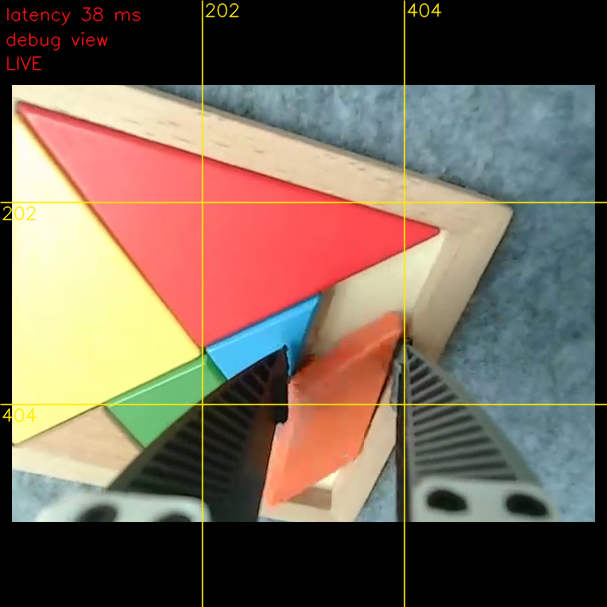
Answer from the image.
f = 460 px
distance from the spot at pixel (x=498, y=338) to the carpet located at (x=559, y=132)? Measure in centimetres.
approx. 5.7 cm
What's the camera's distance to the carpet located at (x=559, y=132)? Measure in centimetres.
approx. 10.6 cm
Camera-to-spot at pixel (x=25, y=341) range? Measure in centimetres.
approx. 12.7 cm
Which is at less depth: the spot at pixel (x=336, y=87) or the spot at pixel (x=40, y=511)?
the spot at pixel (x=336, y=87)
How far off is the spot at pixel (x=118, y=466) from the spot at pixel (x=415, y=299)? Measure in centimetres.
approx. 10.8 cm
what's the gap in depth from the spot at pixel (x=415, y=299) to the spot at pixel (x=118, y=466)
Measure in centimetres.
approx. 2.5 cm
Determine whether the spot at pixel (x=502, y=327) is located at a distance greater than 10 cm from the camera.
yes
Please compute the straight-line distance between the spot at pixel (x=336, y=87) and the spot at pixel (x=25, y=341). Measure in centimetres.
approx. 10.5 cm
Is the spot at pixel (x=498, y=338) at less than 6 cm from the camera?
no
